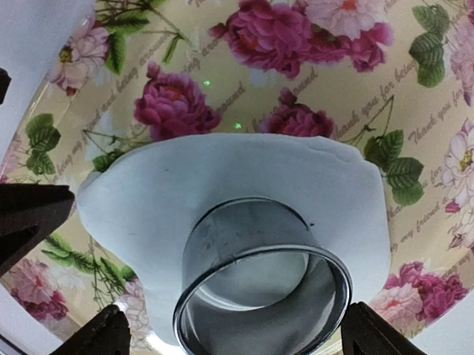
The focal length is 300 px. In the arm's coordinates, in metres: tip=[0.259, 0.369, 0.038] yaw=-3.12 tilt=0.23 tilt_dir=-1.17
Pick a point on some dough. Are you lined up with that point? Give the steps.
Dough: pixel (227, 183)
Going straight down, the gripper lands at: (249, 272)
Error right in the image ≈ -0.008 m
Error up in the image ≈ 0.039 m
Image right, in the arm's axes = (cos(yaw), sin(yaw)) = (cos(-3.12), sin(-3.12)) = (-1.000, -0.022)
Image up, in the arm's axes = (-sin(yaw), cos(yaw)) = (0.022, -1.000)
Move = error right * image right + error up * image up = -0.008 * (-1.000, -0.022) + 0.039 * (0.022, -1.000) = (0.009, -0.039) m
Target = tip + move = (0.259, 0.369) + (0.009, -0.039) = (0.268, 0.330) m
Length of the move = sqrt(0.009^2 + (-0.039)^2) = 0.040 m
Lined up (within 0.02 m)? 0.040 >= 0.02, so no
